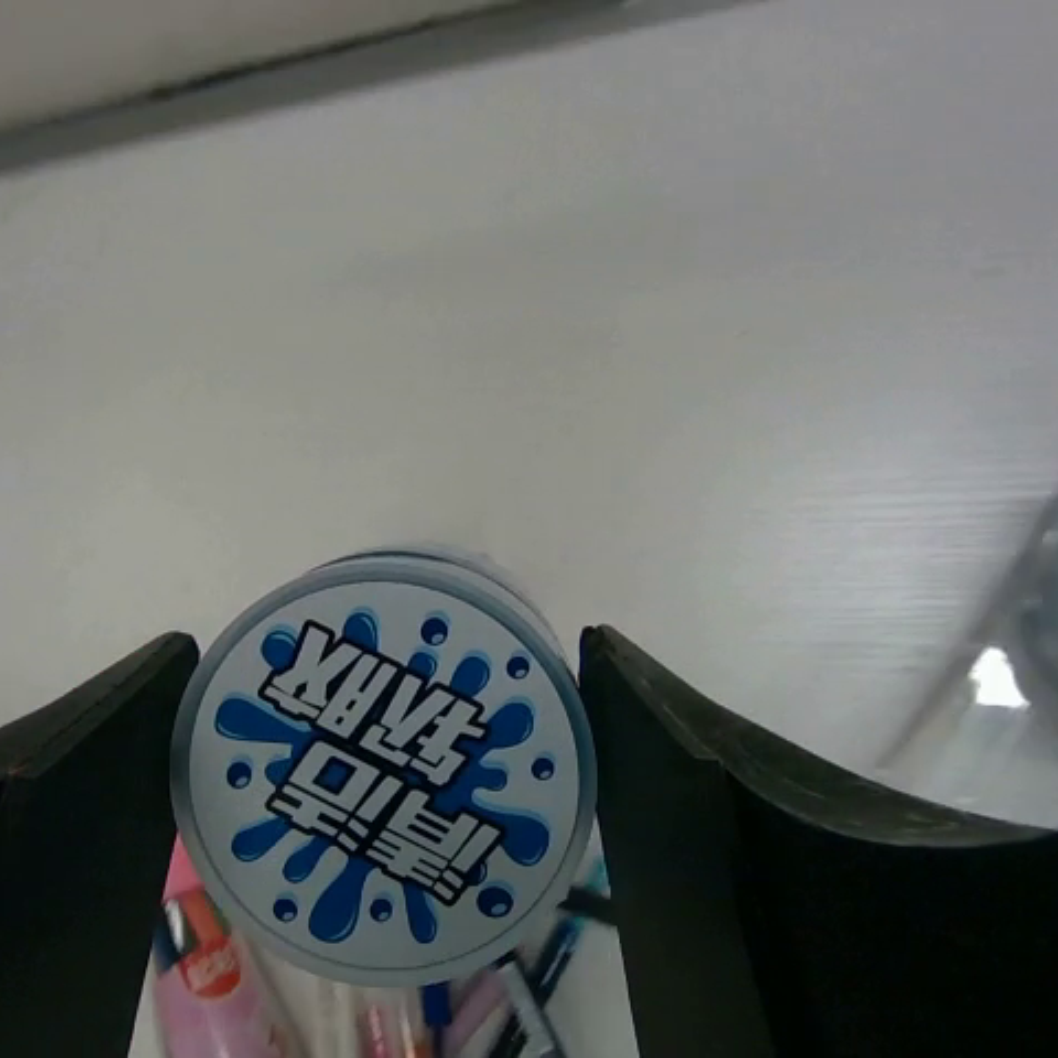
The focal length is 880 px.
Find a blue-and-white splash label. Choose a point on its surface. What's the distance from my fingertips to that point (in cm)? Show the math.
Where the fingertips would meet: at (390, 648), depth ≈ 14.9 cm
Blue-and-white splash label: at (384, 748), depth ≈ 12.5 cm
Forward = object depth − fingertip depth = 12.5 − 14.9 = -2.4 cm
Right of the fingertips ≈ 0.0 cm
Down from the fingertips ≈ 1.1 cm
Distance = √(forward² + right² + down²) = √((-2.4)² + 0.0² + 1.1²) = 2.6 cm
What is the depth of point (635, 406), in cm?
35.6
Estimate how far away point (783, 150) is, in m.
0.359
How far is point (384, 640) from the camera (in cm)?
12.4
